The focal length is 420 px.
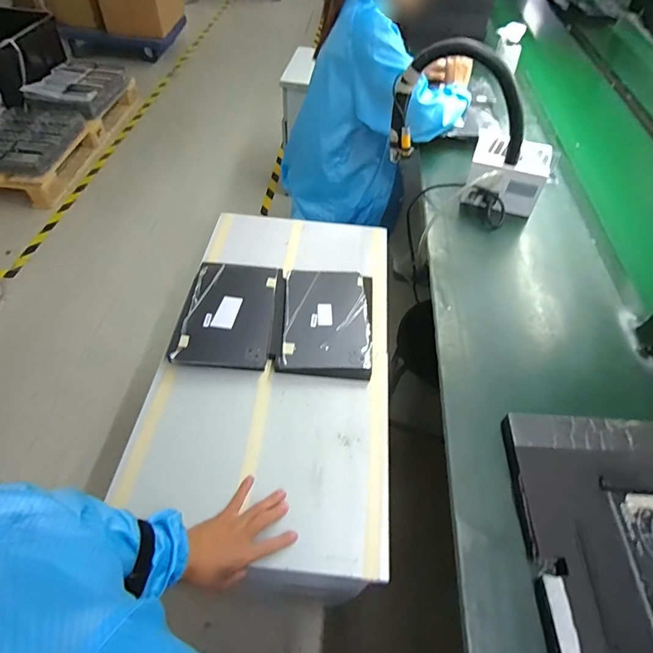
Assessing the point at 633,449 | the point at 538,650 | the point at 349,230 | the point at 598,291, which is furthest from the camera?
the point at 349,230

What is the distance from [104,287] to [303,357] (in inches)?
46.12

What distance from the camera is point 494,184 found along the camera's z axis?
891 mm

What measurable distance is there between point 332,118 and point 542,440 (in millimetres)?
951

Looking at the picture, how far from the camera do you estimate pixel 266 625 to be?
100.4cm

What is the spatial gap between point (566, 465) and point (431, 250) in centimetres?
47.6

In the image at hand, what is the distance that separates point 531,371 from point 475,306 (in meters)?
0.161

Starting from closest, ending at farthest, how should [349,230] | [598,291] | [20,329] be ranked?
[598,291] < [349,230] < [20,329]

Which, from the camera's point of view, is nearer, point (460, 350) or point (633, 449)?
point (633, 449)

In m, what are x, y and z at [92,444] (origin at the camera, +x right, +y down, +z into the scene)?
(-0.699, 0.354, 1.248)

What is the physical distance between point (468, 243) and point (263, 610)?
99.1 centimetres

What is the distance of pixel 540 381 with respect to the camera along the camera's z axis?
0.673 meters

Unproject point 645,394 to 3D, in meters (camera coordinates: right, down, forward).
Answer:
(0.492, 0.104, 0.642)

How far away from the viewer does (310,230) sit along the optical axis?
3.491 feet

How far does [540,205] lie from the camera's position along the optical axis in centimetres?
93.6

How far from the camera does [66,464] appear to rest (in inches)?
47.50

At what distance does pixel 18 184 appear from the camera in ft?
5.846

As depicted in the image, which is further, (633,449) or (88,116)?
(88,116)

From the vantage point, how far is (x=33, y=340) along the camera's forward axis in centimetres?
141.8

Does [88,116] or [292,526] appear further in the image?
[88,116]

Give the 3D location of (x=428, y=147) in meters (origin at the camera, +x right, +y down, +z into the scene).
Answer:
(0.269, -0.473, 1.103)

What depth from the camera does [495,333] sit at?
0.748 metres

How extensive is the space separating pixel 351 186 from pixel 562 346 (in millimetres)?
773
